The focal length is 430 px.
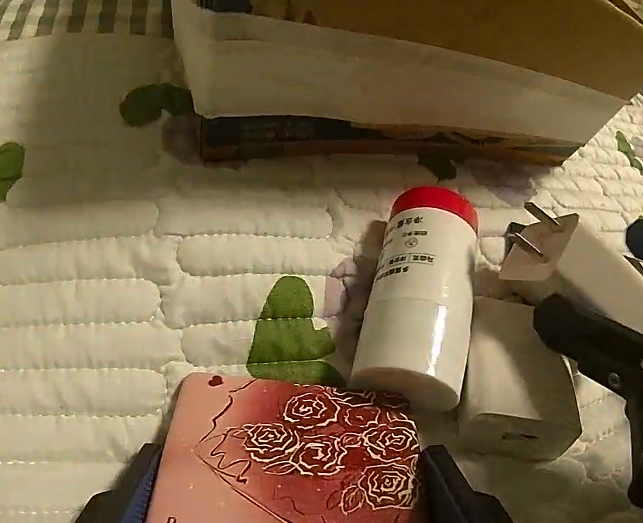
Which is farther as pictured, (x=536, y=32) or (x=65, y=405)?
(x=536, y=32)

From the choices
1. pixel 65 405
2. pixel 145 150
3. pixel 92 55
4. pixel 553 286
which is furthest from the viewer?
pixel 92 55

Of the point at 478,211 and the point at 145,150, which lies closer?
the point at 145,150

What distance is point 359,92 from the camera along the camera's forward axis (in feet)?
0.468

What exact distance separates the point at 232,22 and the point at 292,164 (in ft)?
0.230

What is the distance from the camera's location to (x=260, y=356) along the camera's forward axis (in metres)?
0.126

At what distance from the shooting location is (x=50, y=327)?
4.10 inches

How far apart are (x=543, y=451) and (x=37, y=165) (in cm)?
20.0

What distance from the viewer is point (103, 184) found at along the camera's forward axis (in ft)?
0.453

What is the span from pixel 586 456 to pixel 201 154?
176mm

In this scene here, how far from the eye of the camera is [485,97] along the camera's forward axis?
15.7cm

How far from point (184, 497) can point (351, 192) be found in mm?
126

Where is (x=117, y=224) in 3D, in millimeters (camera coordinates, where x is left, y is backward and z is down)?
(66, -132, -14)

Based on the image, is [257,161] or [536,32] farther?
[257,161]

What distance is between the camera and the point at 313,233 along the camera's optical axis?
6.10 inches

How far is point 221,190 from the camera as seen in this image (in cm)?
15.3

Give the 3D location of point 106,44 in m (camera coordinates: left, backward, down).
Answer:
(0.103, -0.181, -0.114)

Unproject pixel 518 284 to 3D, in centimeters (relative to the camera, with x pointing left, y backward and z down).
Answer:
(-6.9, -14.1, 0.6)

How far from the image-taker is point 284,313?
136 mm

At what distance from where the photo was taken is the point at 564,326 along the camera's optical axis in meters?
0.116

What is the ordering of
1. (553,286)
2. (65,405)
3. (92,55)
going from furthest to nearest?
(92,55)
(553,286)
(65,405)

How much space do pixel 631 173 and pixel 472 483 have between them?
0.258 m

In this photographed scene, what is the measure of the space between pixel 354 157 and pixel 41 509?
168mm
